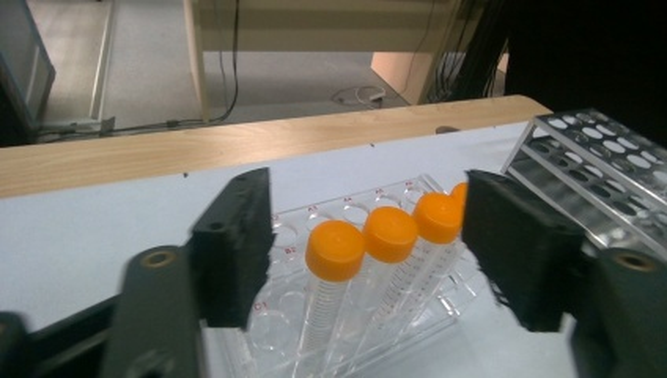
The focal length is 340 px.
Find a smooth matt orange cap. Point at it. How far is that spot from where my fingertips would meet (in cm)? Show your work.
Where the fingertips would meet: pixel (363, 195), depth ≈ 11.2 cm
Smooth matt orange cap: pixel (438, 210), depth ≈ 14.2 cm
Forward = object depth − fingertip depth = 14.2 − 11.2 = 3.0 cm
Right of the fingertips ≈ 3.4 cm
Down from the fingertips ≈ 0.7 cm
Straight-line distance = √(forward² + right² + down²) = √(3.0² + 3.4² + 0.7²) = 4.6 cm
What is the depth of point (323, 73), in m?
2.135
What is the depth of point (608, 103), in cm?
101.2
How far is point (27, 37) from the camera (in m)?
1.297
